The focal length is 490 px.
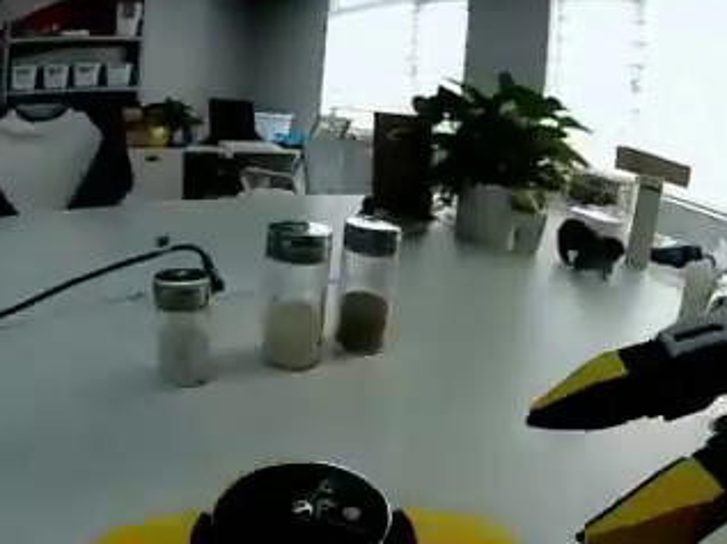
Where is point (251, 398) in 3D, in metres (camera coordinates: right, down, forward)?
(-0.088, 0.099, 0.364)

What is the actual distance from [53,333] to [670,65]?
2702mm

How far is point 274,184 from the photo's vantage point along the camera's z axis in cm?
281.7

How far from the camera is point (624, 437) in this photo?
1.197 feet

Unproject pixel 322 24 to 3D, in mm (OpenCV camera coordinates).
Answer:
(-335, -2367, 4168)

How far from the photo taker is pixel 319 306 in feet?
1.374

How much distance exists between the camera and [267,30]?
16.062 feet

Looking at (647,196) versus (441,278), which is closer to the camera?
(441,278)

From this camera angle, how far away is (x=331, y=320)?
21.12 inches

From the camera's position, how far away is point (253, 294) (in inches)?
22.75

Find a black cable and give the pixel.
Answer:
[1,315]

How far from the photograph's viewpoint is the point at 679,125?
1981mm

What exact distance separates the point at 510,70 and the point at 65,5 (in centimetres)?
440.2

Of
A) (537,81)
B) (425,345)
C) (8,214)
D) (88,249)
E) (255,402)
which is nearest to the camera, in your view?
(255,402)

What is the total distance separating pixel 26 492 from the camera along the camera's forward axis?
21.4 centimetres

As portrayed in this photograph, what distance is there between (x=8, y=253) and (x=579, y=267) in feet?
3.424

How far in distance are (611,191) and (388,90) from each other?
2.290m

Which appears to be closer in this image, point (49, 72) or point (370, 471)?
point (370, 471)
